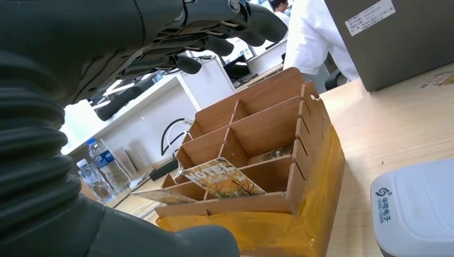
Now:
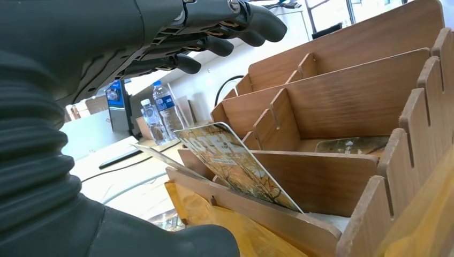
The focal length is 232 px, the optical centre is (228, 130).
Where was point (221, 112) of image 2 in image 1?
[183, 153]
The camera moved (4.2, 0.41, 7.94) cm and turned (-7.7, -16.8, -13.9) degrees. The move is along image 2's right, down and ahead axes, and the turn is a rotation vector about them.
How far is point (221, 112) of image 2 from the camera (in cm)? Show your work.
In image 1: (183, 153)
Lens distortion: small
With the camera's turn undone = (183, 153) rotated by (7.7, 16.8, 13.9) degrees = (251, 119)
Disparity in x = 251 - 221 = 30 px
Pixels from centre = 251 - 228 = 23 px
Depth = (focal length * move right - pixels from centre * move ahead) / disparity = (232 * 4.2 - 23 * 7.94) / 30 = (974.4 - 182.62) / 30 = 791.78 / 30 = 26.4 cm
